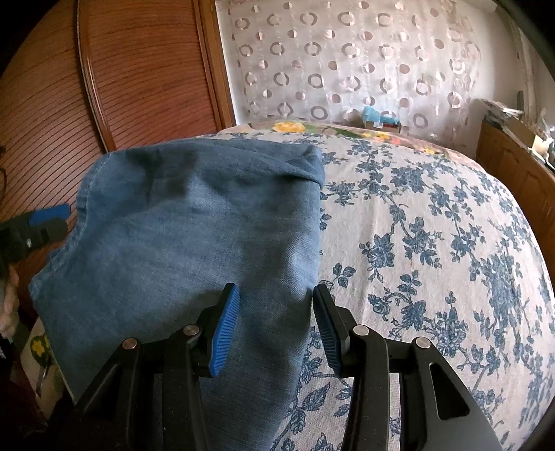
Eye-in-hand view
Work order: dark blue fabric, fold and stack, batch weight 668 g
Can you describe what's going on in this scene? Black gripper fingers reach in over a piece of dark blue fabric lying on a white cloth with a blue floral pattern. Another gripper is partly visible at the left edge. Behind them are a pale panel with a raised circular pattern, reddish-brown slatted wood and a wooden cabinet.
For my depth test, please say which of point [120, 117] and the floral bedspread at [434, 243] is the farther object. point [120, 117]
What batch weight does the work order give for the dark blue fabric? 668 g
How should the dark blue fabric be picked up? Pinch a fold or an edge gently and lift it slowly so the rest of the cloth doesn't drag or bunch up.
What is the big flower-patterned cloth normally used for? It is normally used to cover a surface such as a bed or table, protecting it and making it look nice.
